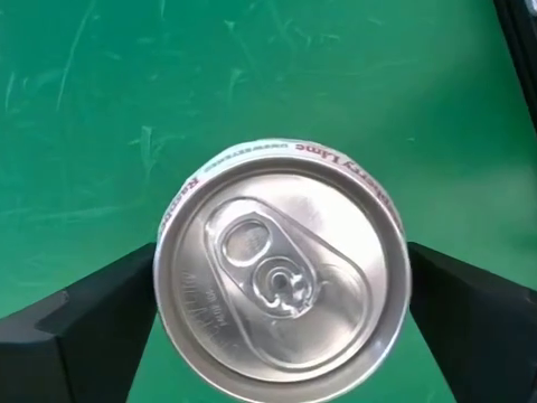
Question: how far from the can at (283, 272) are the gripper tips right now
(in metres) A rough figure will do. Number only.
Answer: 0.02

